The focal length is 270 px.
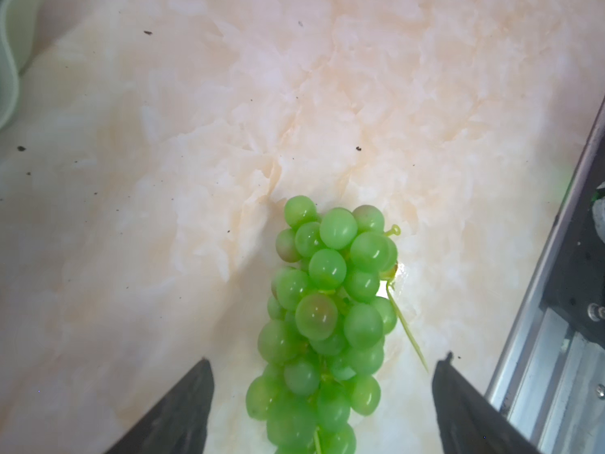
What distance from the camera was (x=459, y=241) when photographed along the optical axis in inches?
7.91

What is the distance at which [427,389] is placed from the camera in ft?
0.591

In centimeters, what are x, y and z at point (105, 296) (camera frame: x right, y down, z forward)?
(-10.9, 3.6, 16.2)

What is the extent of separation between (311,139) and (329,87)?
0.044 m

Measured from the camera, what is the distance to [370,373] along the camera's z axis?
5.08 inches

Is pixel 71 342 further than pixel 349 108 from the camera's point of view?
No

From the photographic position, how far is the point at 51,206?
0.165 meters

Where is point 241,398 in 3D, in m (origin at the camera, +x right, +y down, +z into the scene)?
(-0.035, 0.092, 0.164)

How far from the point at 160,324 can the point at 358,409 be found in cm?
11.7

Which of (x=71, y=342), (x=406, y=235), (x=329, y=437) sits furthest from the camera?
(x=406, y=235)

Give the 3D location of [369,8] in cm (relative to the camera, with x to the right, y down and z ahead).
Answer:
(5.7, -17.2, 22.1)

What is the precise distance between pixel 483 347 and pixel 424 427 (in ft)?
0.220

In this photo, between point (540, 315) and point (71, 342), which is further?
point (540, 315)

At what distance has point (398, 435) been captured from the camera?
0.566ft

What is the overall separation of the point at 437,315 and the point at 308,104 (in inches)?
6.69

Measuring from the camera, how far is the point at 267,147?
0.190 meters

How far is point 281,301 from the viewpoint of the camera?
0.134 m

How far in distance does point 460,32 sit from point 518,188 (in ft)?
0.464

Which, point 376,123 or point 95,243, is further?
point 376,123

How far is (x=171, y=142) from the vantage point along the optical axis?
0.592 ft

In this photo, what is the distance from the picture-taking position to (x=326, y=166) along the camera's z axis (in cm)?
19.4

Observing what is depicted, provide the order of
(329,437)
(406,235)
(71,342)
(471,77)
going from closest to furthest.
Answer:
1. (329,437)
2. (71,342)
3. (406,235)
4. (471,77)

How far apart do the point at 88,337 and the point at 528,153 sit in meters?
0.341
